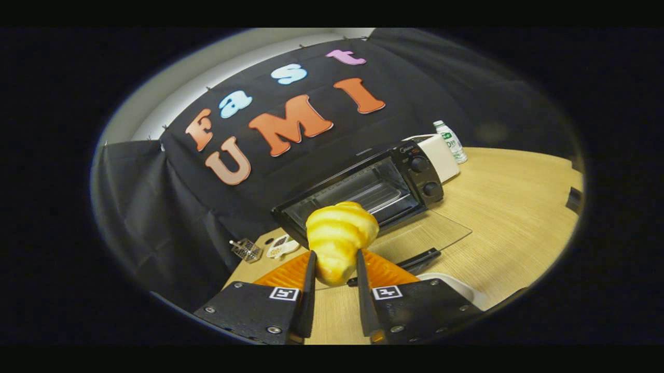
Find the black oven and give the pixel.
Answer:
(363, 189)

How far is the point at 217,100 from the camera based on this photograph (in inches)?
28.84

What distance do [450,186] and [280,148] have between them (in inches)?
32.01

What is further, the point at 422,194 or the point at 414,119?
the point at 414,119

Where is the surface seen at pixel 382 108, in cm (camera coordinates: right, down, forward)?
(25.6, -52.0, 80.7)

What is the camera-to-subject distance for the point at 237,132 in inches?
31.67

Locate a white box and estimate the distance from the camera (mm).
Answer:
(441, 156), 408 mm

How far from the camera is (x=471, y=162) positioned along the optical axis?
0.42 m

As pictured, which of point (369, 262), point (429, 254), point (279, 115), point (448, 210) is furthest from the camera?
point (279, 115)

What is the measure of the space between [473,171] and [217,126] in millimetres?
1304

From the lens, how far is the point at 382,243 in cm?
35.8

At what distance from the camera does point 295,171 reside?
0.89m

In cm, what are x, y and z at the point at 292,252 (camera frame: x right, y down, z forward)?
(-16.0, 26.4, 55.4)

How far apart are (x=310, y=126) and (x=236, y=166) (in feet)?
1.69

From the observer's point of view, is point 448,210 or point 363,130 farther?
point 363,130

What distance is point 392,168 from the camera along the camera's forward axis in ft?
1.16

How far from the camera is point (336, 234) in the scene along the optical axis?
149mm

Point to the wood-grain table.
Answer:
(518, 207)

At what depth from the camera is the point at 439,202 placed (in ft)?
1.21

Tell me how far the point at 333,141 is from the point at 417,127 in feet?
1.67
